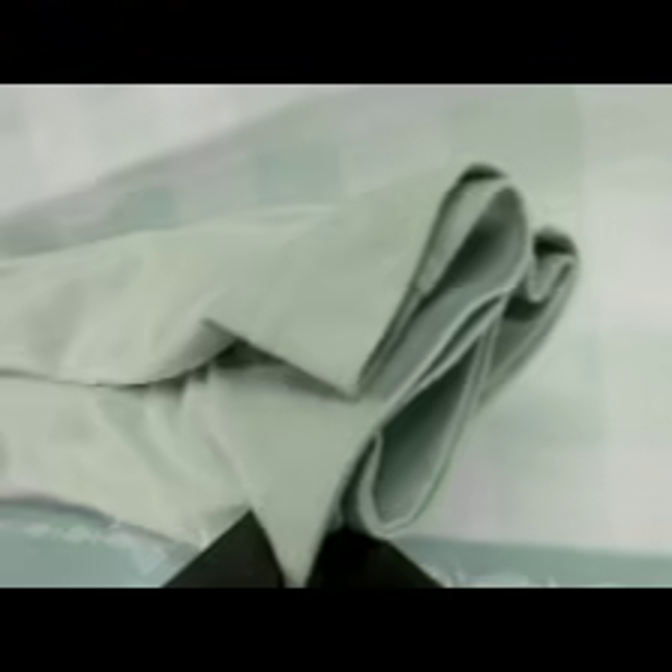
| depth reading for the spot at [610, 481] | 23 cm |
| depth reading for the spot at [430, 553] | 28 cm |
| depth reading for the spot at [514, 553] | 26 cm |
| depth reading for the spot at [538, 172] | 21 cm |
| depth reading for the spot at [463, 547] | 27 cm |
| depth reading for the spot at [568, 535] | 25 cm |
